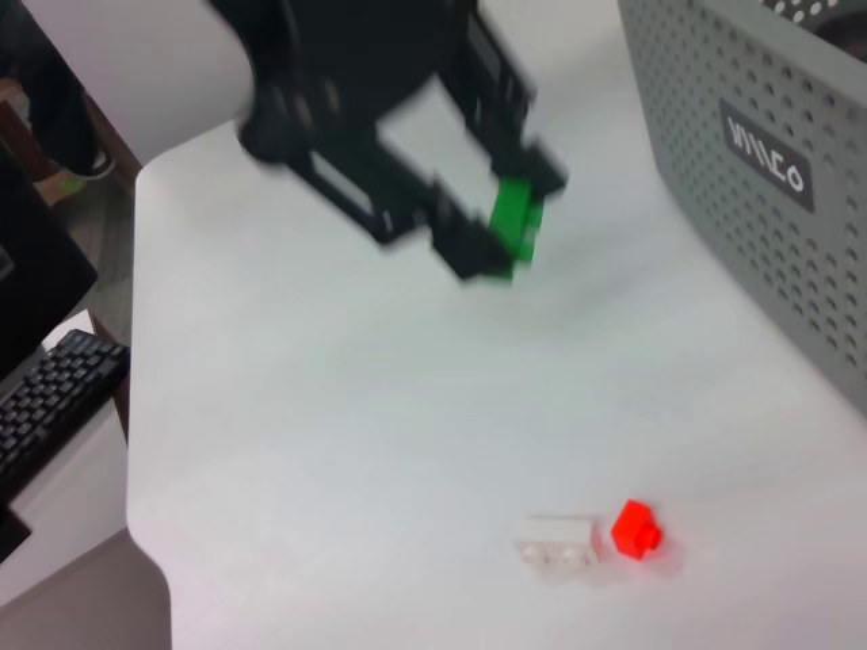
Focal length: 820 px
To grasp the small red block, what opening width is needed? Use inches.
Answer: 0.7 inches.
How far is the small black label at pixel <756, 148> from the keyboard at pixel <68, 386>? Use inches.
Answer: 29.1 inches.
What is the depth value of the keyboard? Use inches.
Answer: 32.7 inches.
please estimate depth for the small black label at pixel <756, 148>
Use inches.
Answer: 11.1 inches.
